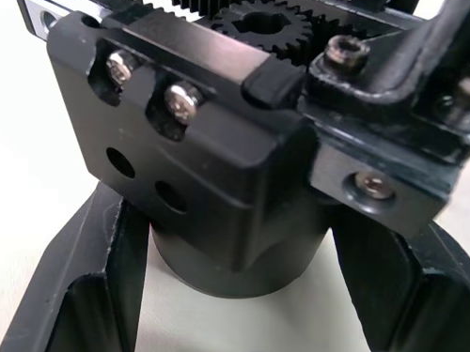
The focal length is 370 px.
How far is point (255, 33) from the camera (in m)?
0.062
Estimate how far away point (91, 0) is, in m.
0.061
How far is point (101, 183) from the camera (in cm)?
7.3
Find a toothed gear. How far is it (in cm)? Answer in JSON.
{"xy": [274, 26], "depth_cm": 6.6}
